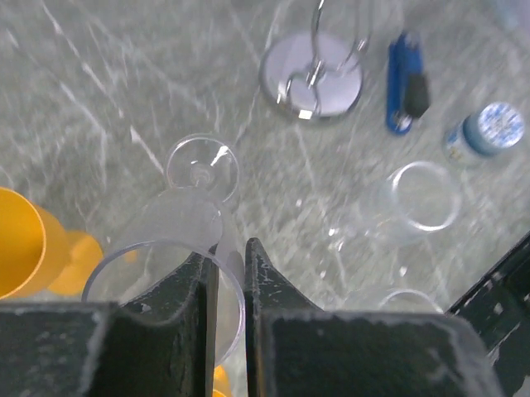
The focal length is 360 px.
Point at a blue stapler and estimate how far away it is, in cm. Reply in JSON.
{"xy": [407, 90], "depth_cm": 46.7}
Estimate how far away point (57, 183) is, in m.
0.433
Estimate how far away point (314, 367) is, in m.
0.031
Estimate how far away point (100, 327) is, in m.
0.033
